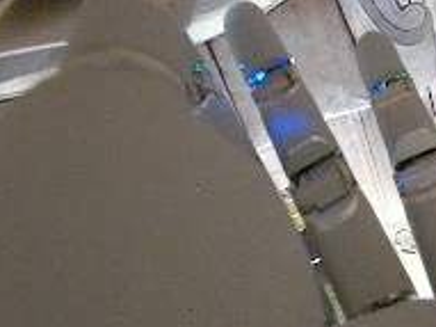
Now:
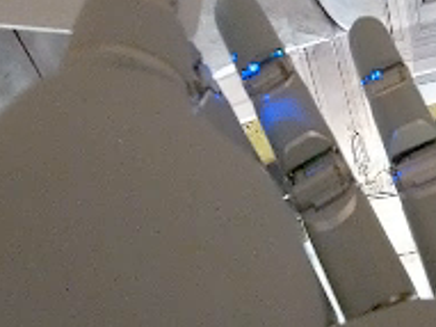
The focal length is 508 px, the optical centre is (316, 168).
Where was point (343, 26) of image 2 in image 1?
hidden
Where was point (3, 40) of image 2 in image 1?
hidden
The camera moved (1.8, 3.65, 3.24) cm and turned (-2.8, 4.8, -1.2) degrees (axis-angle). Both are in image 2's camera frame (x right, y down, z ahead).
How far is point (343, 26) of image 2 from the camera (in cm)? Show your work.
Match in image 1: hidden, so can't triangulate
Depth by eye: about 60.9 cm
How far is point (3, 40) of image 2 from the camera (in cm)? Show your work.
Match in image 1: hidden, so can't triangulate
Depth by eye: about 62.4 cm
